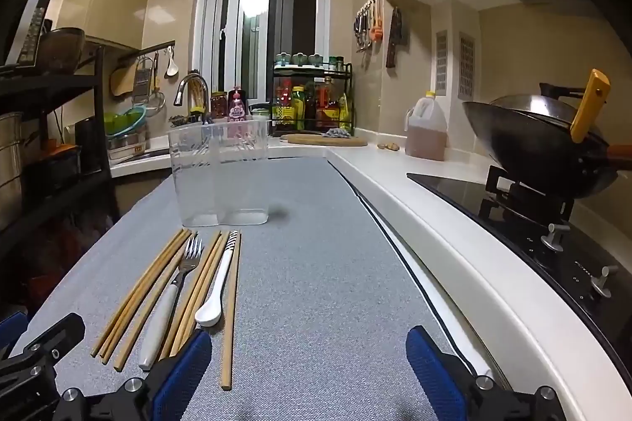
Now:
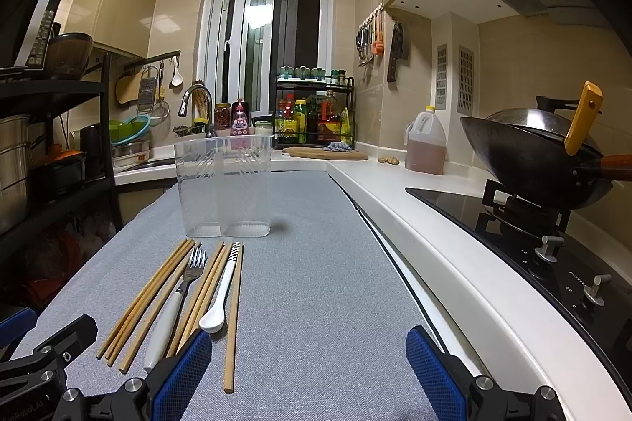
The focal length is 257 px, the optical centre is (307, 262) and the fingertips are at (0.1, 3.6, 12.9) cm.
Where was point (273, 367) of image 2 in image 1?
[273, 361]
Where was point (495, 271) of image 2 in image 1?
[501, 258]
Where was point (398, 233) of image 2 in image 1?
[400, 219]
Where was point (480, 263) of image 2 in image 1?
[486, 250]
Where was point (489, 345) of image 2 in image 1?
[496, 335]
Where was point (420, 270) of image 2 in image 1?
[424, 257]
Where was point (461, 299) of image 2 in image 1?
[467, 287]
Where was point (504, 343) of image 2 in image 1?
[511, 332]
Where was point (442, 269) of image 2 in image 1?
[447, 256]
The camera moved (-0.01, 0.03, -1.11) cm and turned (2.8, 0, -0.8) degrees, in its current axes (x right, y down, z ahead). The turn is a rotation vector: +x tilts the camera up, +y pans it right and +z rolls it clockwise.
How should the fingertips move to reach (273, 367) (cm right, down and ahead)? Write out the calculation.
In image 1: (273, 361)
Lens distortion: small
Corrected for the turn = (273, 361) rotated by (-2.8, 0, 0.8) degrees = (271, 375)
Parallax in y = 375 - 367 = 8 px, too small to triangulate
Depth by eye: about 18.7 cm
Right of the camera: about -2.7 cm
Down from the camera: about 8.2 cm
From the fingertips = (right, down, depth) - fingertips = (-2.7, 8.2, 18.7) - (0.1, 3.6, 12.9) = (-2.8, 4.6, 5.8) cm
Would the fingertips close on that exact spot? no
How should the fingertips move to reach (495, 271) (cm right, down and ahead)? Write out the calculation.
In image 1: (501, 258)
Lens distortion: too large to triangulate
Depth by eye: about 21.6 cm
Right of the camera: about 19.6 cm
Down from the camera: about 0.9 cm
From the fingertips = (right, down, depth) - fingertips = (19.6, 0.9, 21.6) - (0.1, 3.6, 12.9) = (19.5, -2.7, 8.7) cm
Would the fingertips close on that exact spot? no
